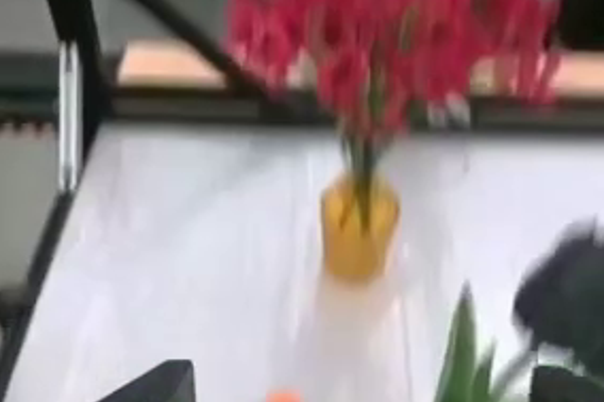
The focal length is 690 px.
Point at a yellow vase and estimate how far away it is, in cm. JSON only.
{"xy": [354, 243], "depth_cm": 62.6}
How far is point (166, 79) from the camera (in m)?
0.865
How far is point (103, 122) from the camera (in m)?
0.816
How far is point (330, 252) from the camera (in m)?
0.649
